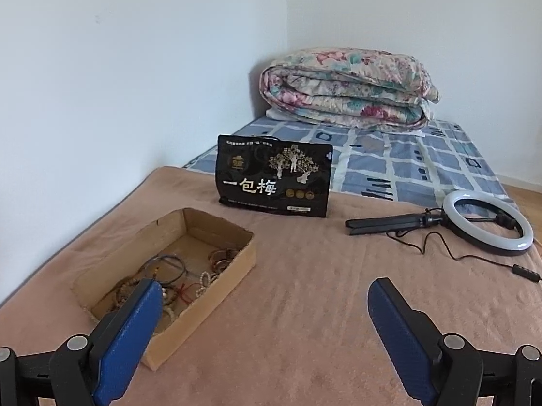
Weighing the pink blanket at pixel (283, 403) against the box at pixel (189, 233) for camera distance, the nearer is the pink blanket.
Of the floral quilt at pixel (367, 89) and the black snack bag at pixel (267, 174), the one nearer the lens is the black snack bag.
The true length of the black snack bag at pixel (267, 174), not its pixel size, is twenty-three centimetres.
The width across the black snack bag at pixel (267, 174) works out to fifteen centimetres.
